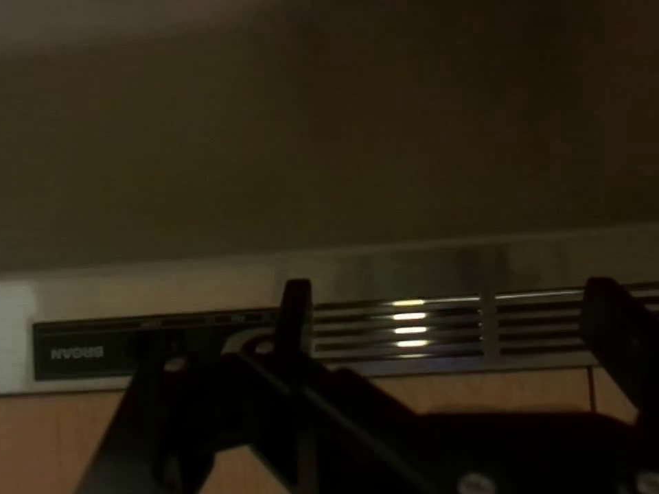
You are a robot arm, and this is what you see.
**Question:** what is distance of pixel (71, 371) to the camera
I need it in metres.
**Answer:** ~0.27 metres

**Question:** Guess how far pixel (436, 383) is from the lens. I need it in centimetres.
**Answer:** ~24 centimetres

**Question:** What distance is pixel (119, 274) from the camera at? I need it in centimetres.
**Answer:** ~26 centimetres

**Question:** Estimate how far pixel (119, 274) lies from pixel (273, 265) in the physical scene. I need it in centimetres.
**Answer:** ~8 centimetres

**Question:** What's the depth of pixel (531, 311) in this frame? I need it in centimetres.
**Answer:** ~23 centimetres

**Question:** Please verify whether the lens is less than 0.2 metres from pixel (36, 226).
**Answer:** nope

